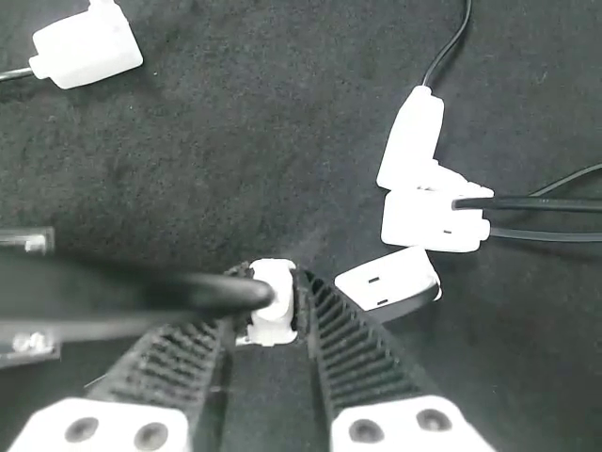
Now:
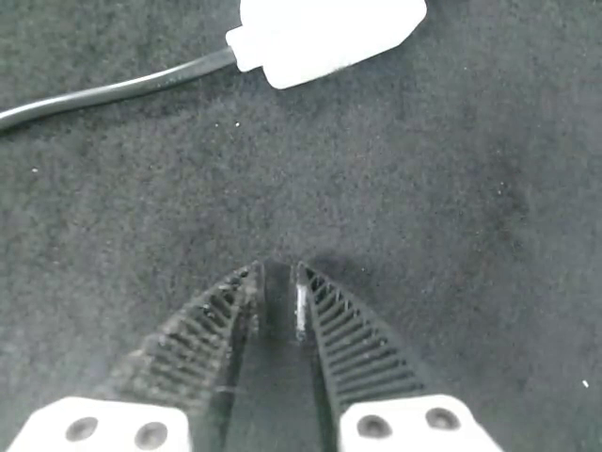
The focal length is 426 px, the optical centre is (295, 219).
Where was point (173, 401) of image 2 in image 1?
on the gripper
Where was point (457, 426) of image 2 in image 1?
on the gripper
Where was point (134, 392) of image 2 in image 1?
on the gripper
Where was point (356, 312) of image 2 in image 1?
on the gripper
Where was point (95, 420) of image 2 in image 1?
on the gripper
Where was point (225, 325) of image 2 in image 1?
on the gripper
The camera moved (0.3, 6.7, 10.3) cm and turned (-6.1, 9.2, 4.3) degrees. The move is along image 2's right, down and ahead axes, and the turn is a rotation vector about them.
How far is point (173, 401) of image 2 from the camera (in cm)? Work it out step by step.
In image 1: it moves with the camera, so can't triangulate
Estimated depth ≈ 8.0 cm
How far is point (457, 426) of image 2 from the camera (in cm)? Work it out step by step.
In image 1: it moves with the camera, so can't triangulate
Estimated depth ≈ 7.5 cm
